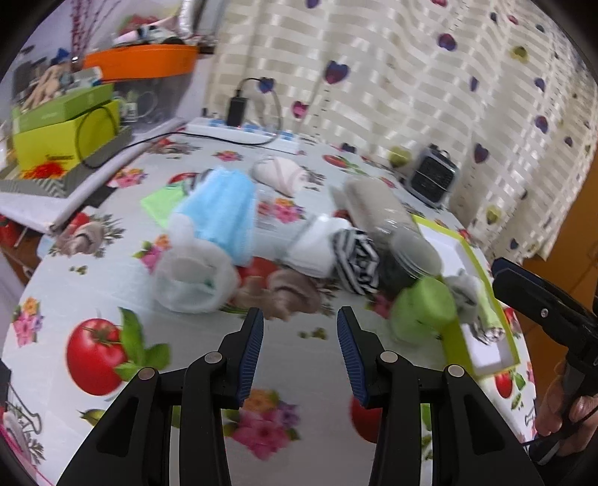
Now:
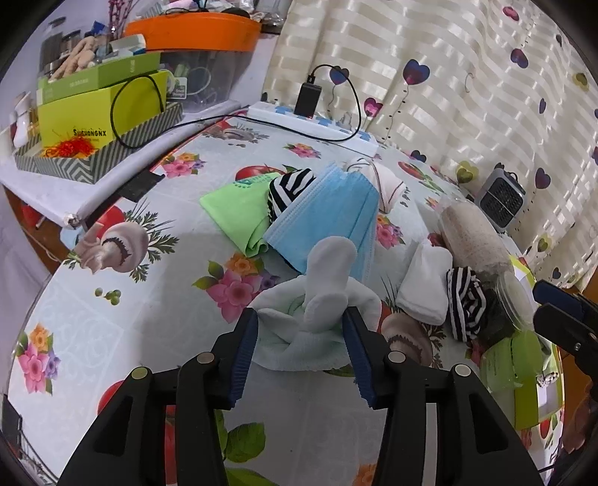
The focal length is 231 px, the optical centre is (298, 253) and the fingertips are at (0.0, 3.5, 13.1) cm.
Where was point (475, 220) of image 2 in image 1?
[374, 191]
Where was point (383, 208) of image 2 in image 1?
[288, 193]
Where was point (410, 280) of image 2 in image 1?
[297, 244]
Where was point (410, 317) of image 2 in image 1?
[298, 272]
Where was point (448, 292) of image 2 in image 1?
[333, 250]
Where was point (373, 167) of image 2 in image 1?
[275, 161]
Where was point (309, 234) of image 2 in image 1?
[198, 218]
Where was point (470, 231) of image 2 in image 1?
[367, 201]
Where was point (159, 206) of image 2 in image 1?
[112, 209]
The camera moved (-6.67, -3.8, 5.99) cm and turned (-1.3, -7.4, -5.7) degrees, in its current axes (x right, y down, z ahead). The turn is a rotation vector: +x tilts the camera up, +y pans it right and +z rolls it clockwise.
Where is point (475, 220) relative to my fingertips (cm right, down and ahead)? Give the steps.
In image 1: (374, 191)
Lens distortion: too large to triangulate
Estimated depth ~ 21.8 cm
Right of the camera ~ 21.7 cm
Down from the camera ~ -4.2 cm
From the fingertips = (right, down, depth) - fingertips = (21.7, -4.2, 21.8) - (0.0, 3.5, 13.1) = (21.7, -7.7, 8.7) cm
If I closed now, would that point be between the fingertips? no
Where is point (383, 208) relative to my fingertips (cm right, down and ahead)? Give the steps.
In image 1: (288, 193)
Lens distortion: too large to triangulate
Estimated depth ~ 25.7 cm
Right of the camera ~ 10.1 cm
Down from the camera ~ -5.4 cm
From the fingertips = (right, down, depth) - fingertips = (10.1, -5.4, 25.7) - (0.0, 3.5, 13.1) = (10.1, -8.9, 12.6) cm
If I closed now, would that point be between the fingertips? no
